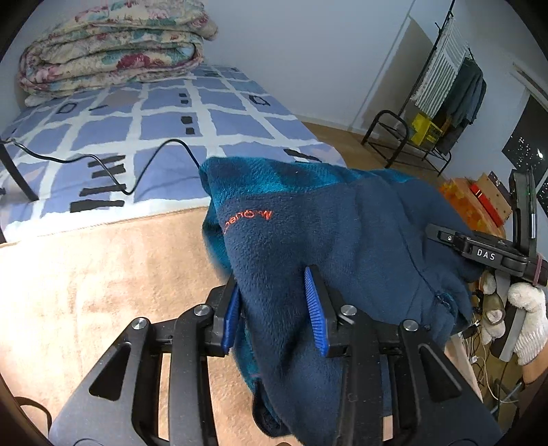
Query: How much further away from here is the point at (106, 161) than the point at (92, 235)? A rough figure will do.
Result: The point at (106, 161) sits 0.08 metres further back.
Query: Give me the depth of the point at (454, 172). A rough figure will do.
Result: 2.09 metres, roughly.
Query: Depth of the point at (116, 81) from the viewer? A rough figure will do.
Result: Estimated at 0.43 metres.
